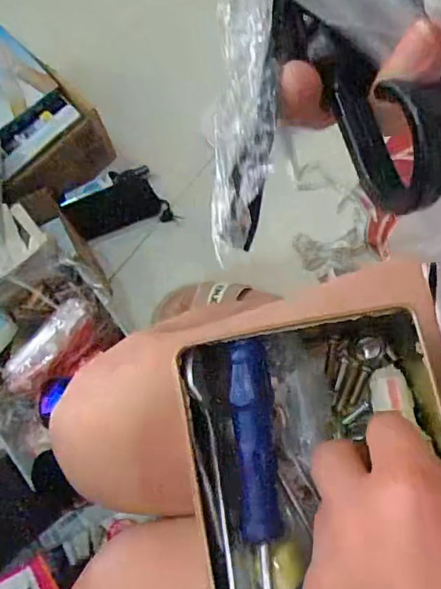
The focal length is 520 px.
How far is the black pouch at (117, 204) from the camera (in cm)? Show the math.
Edge pixels: (70, 223), (165, 200)
Physical span ≈ 14.8 cm
Span in pixels = √((165 − 70)² + (223 − 200)²) = 98 px
Distance from the camera = focal length × physical span / span in pixels = 520 × 14.8 / 98 = 78.5 cm
